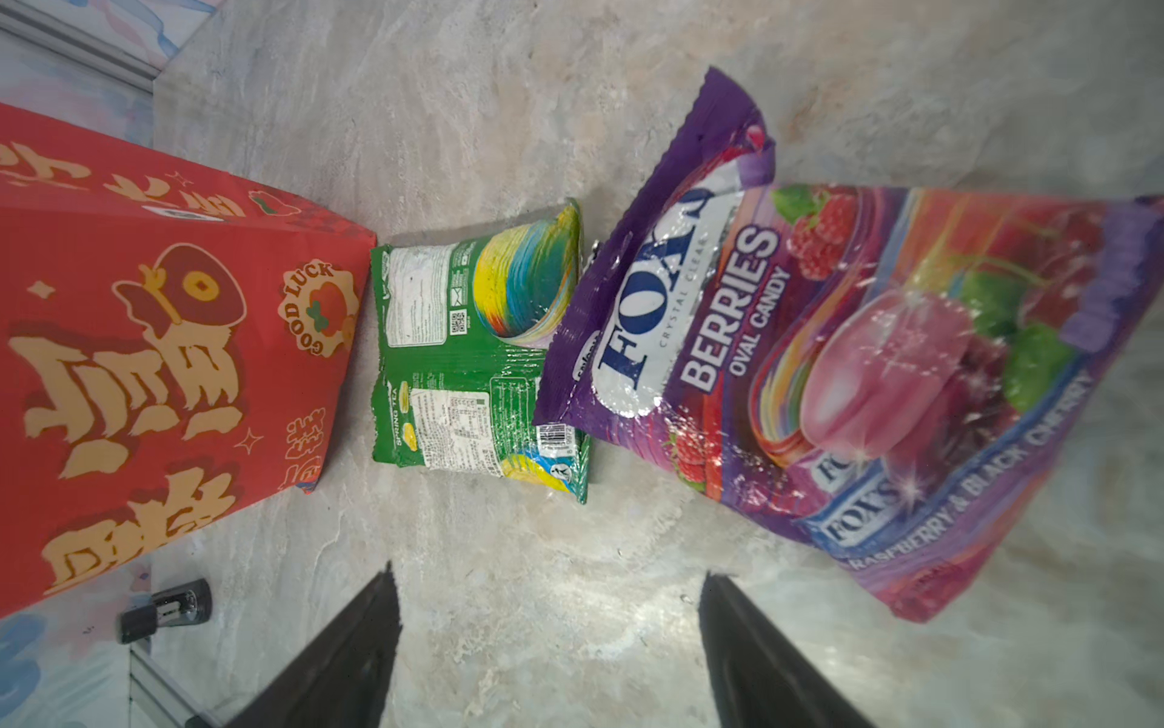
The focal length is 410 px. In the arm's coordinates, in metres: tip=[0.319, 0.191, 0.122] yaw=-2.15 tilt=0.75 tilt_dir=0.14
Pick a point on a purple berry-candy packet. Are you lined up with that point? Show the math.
Purple berry-candy packet: pixel (850, 378)
Going straight down, the gripper lands at: (669, 496)
Error right in the image ≈ 0.066 m
Error up in the image ≈ 0.048 m
Image right, in the arm's axes = (cos(yaw), sin(yaw)) = (cos(-2.15), sin(-2.15)) = (-0.547, -0.837)
Image up, in the arm's axes = (-sin(yaw), cos(yaw)) = (0.837, -0.547)
Move = error right * image right + error up * image up = 0.066 * (-0.547, -0.837) + 0.048 * (0.837, -0.547) = (0.004, -0.081) m
Goal = tip + move = (0.319, 0.191) + (0.004, -0.081) = (0.323, 0.110) m
Distance to move = sqrt(0.004^2 + (-0.081)^2) = 0.081 m
Lined up (within 0.02 m)? 0.081 >= 0.02, so no
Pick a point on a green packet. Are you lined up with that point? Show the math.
Green packet: pixel (479, 352)
Going straight down, the gripper lands at: (669, 496)
Error right in the image ≈ -0.083 m
Error up in the image ≈ 0.064 m
Image right, in the arm's axes = (cos(yaw), sin(yaw)) = (cos(-2.15), sin(-2.15)) = (-0.547, -0.837)
Image up, in the arm's axes = (-sin(yaw), cos(yaw)) = (0.837, -0.547)
Move = error right * image right + error up * image up = -0.083 * (-0.547, -0.837) + 0.064 * (0.837, -0.547) = (0.099, 0.034) m
Goal = tip + move = (0.319, 0.191) + (0.099, 0.034) = (0.418, 0.225) m
Distance to move = sqrt(0.099^2 + 0.034^2) = 0.105 m
Lined up (within 0.02 m)? 0.105 >= 0.02, so no
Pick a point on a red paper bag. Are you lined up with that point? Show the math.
Red paper bag: pixel (158, 352)
Going straight down, the gripper lands at: (669, 496)
Error right in the image ≈ -0.197 m
Error up in the image ≈ 0.062 m
Image right, in the arm's axes = (cos(yaw), sin(yaw)) = (cos(-2.15), sin(-2.15)) = (-0.547, -0.837)
Image up, in the arm's axes = (-sin(yaw), cos(yaw)) = (0.837, -0.547)
Move = error right * image right + error up * image up = -0.197 * (-0.547, -0.837) + 0.062 * (0.837, -0.547) = (0.160, 0.131) m
Goal = tip + move = (0.319, 0.191) + (0.160, 0.131) = (0.479, 0.322) m
Distance to move = sqrt(0.160^2 + 0.131^2) = 0.207 m
Lined up (within 0.02 m)? 0.207 >= 0.02, so no
